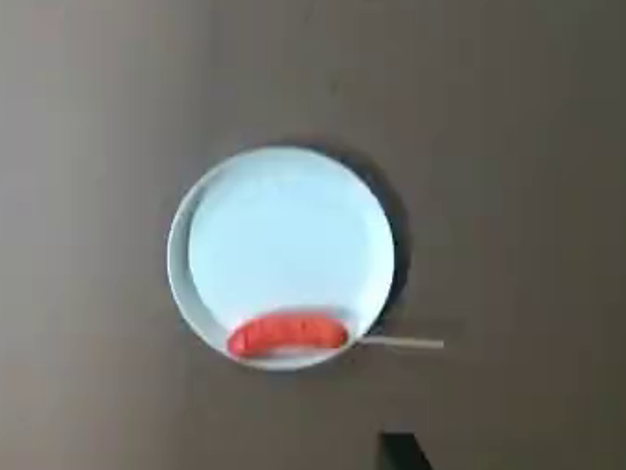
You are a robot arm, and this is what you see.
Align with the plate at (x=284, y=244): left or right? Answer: right
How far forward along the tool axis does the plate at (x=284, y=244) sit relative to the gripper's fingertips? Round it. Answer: 43 centimetres
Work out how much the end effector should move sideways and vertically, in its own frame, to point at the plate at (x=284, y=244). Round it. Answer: 7 centimetres right, then 4 centimetres down
